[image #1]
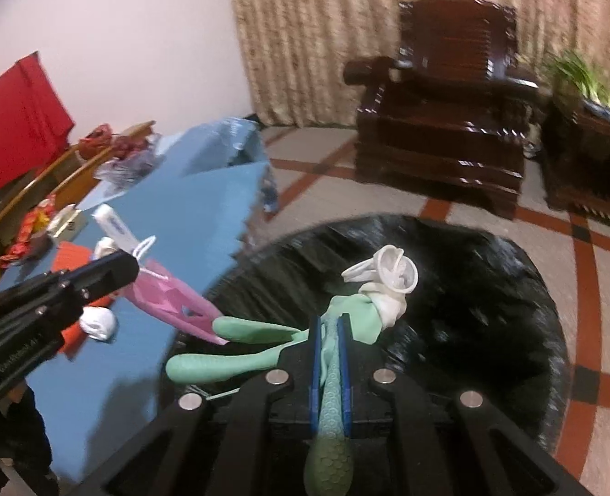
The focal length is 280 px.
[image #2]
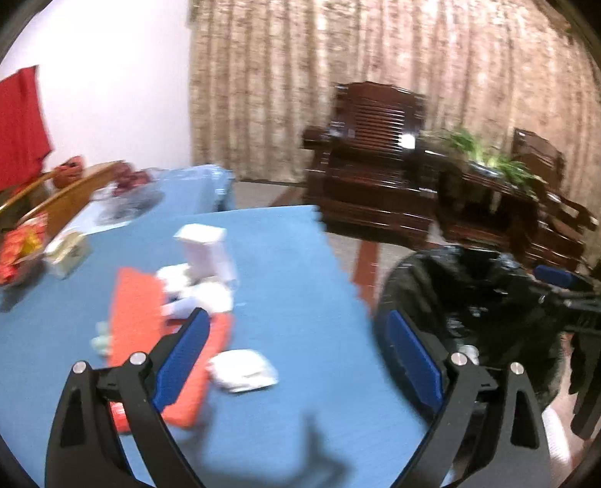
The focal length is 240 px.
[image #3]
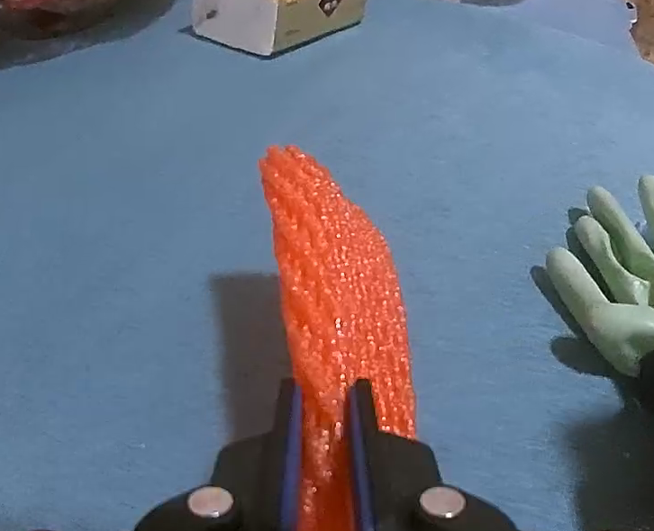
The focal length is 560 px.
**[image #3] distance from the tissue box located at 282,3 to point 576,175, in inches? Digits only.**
8.8

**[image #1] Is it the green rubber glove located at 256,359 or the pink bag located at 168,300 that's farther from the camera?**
pink bag

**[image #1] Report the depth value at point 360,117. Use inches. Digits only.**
46.4

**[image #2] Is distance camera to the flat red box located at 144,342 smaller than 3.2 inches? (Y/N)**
N.

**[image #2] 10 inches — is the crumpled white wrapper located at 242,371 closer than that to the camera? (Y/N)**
Y.

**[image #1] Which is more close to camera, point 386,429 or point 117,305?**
point 386,429

